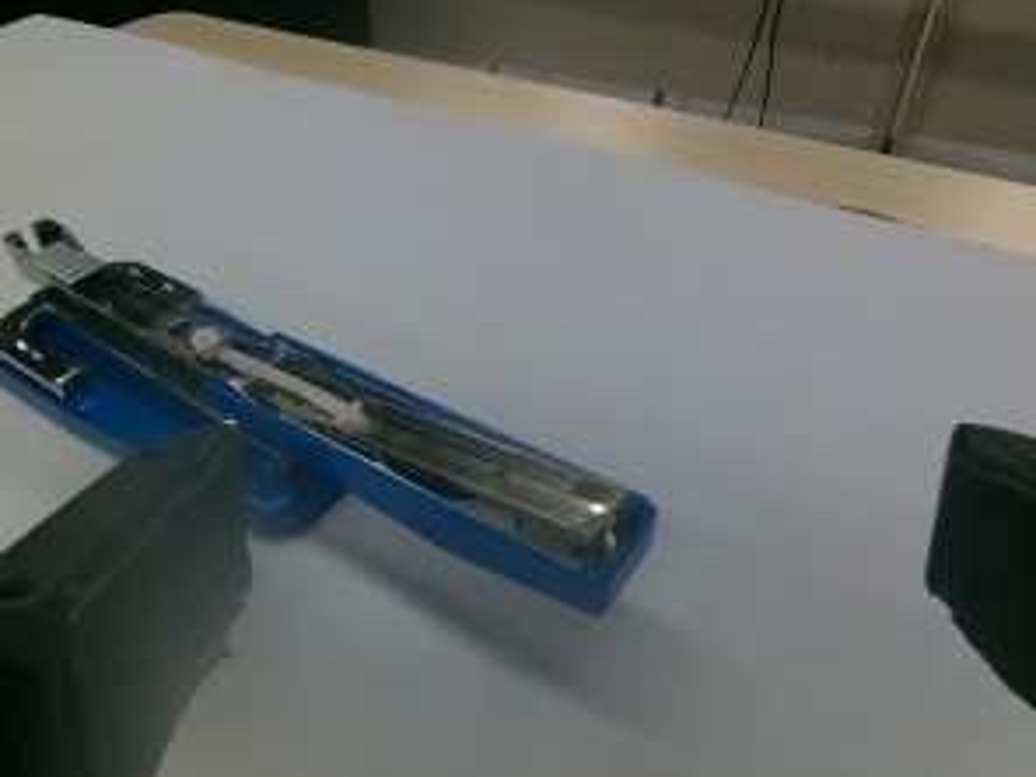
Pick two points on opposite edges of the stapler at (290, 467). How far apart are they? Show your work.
True size: about 4.7 cm
Endpoints: (260, 533), (340, 362)
Size in pixels = sqrt((340 - 260)^2 + (533 - 362)^2) = 189 px
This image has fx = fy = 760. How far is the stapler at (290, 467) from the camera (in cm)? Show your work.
Distance from the camera = focal length * true size / size in pixels = 760 * 4.7 / 189 = 18.9 cm
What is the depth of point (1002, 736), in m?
0.150
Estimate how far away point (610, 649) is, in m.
0.167
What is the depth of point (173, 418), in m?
0.209
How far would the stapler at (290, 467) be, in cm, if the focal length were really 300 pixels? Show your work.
Distance from the camera = focal length * true size / size in pixels = 300 * 4.7 / 189 = 7.5 cm
